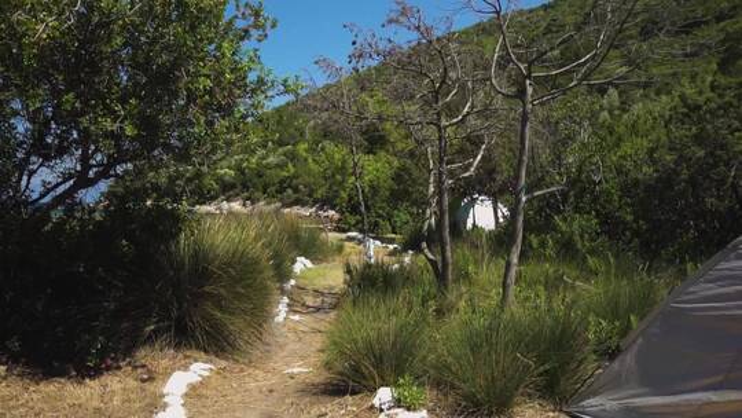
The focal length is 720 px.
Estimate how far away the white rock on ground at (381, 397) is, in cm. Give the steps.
Edge pixels: (383, 386), (383, 411)
Physical size ≈ 18.7 cm
Apparent size = 411 − 386 = 25 px
Distance = focal length × physical size / apparent size = 720 × 18.7 / 25 = 538.6 cm
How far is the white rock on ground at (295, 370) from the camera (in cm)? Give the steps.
Edge pixels: (283, 372), (311, 368)
Physical size ≈ 28.2 cm
Apparent size = √((311 − 283)² + (372 − 368)²) = 28 px
Distance = focal length × physical size / apparent size = 720 × 28.2 / 28 = 725.1 cm
